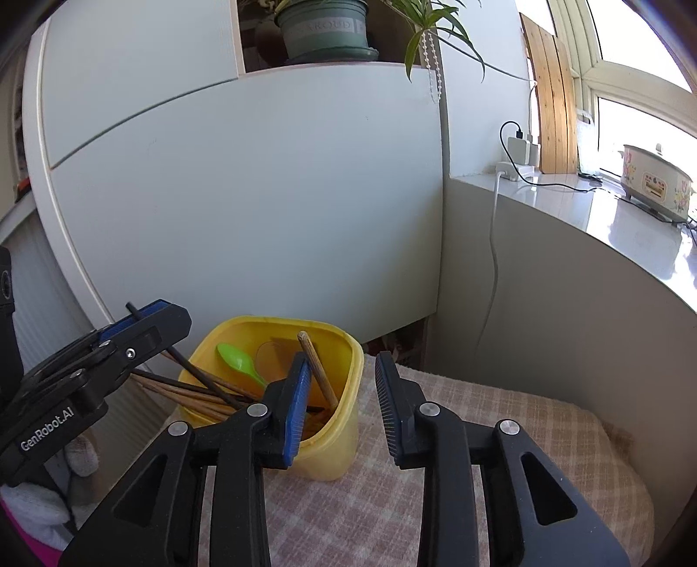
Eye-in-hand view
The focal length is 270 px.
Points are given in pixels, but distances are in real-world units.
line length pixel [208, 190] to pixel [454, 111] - 40.6 centimeters
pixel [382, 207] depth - 41.7 centimeters
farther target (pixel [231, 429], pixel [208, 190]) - Pixel [208, 190]
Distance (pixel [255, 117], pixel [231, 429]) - 34.5 centimeters
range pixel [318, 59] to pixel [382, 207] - 25.8 centimeters
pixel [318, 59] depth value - 27.0 centimeters
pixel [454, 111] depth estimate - 35.5 centimeters
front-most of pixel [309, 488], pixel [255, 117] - Pixel [309, 488]
